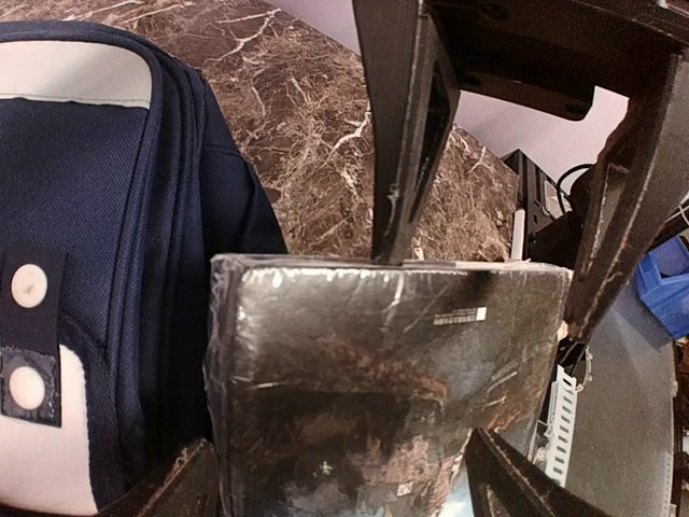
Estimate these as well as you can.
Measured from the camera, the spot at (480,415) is 0.13m away.
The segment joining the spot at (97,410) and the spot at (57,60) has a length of 0.14m.
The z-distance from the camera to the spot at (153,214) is 0.12m.
